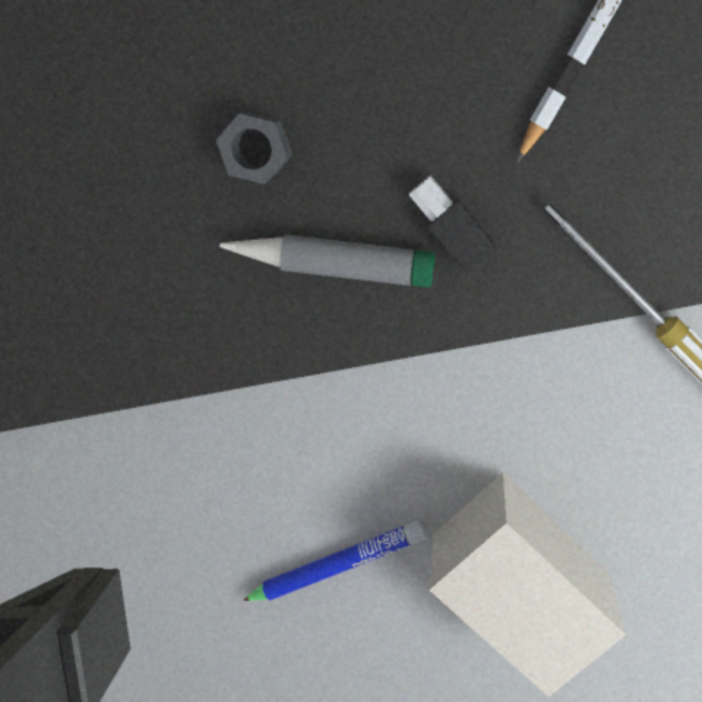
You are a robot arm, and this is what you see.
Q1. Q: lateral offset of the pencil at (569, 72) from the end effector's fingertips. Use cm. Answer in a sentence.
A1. The side offset from the fingertips to the pencil at (569, 72) works out to 4.8 centimeters to the right.

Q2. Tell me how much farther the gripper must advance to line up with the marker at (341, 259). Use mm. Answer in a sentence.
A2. The along-axis distance from the fingertips to the marker at (341, 259) works out to 279 millimeters.

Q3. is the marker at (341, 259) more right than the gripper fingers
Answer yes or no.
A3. no

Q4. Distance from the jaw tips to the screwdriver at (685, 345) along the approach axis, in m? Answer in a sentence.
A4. To be level with the screwdriver at (685, 345), the gripper must still advance 0.281 meters.

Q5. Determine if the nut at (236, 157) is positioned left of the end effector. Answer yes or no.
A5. yes

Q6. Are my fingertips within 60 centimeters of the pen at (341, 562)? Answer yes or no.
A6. yes

